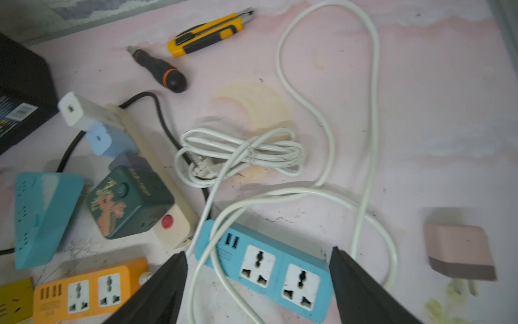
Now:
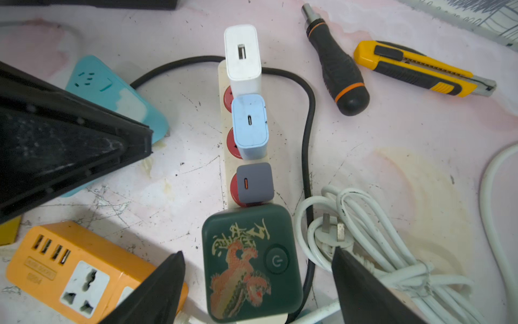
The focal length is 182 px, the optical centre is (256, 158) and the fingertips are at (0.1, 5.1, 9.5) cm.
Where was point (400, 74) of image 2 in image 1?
[200, 45]
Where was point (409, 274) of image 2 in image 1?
[237, 151]
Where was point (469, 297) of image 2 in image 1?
[292, 137]
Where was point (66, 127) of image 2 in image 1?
out of view
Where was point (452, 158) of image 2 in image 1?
[255, 68]
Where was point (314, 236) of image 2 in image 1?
[192, 172]
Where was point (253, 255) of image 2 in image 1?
[111, 196]
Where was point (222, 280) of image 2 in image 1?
[102, 218]
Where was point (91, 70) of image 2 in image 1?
[23, 181]
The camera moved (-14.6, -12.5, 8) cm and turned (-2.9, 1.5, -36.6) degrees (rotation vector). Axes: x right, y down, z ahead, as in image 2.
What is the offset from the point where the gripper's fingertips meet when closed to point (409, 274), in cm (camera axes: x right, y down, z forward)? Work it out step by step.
In image 1: (237, 151)
Lens distortion: small
Without the rotation = (237, 151) rotated by (2.9, -1.5, 36.6) degrees = (243, 131)
Parallax in x = 243 − 409 = -166 px
Pixels from centre = 243 − 256 = -13 px
Depth = (focal length × move right − pixels from centre × move ahead) ÷ parallax = (182 × (-14.6) − (-13) × 8) ÷ (-166) = (-2657.2 − (-104)) ÷ (-166) = -2553.2 ÷ (-166) = 15.4 cm
Right of the camera ≈ 13.0 cm
Down from the camera ≈ 9.2 cm
Offset = (right, down, depth) − fingertips = (13.0, 9.2, 15.4) − (0.1, 5.1, 9.5) = (12.9, 4.1, 5.9) cm
Between the fingers? no
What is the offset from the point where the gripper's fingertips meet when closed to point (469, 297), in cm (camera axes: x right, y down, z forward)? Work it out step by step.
In image 1: (292, 137)
Lens distortion: small
Without the rotation = (292, 137) rotated by (2.9, -1.5, 36.6) degrees = (296, 153)
Parallax in x = 296 − 469 = -173 px
Pixels from centre = 296 − 256 = 40 px
Depth = (focal length × move right − pixels from centre × move ahead) ÷ parallax = (182 × (-14.6) − 40 × 8) ÷ (-173) = (-2657.2 − 320) ÷ (-173) = -2977.2 ÷ (-173) = 17.2 cm
Right of the camera ≈ 20.2 cm
Down from the camera ≈ 12.3 cm
Offset = (right, down, depth) − fingertips = (20.2, 12.3, 17.2) − (0.1, 5.1, 9.5) = (20.1, 7.2, 7.7) cm
Between the fingers? no
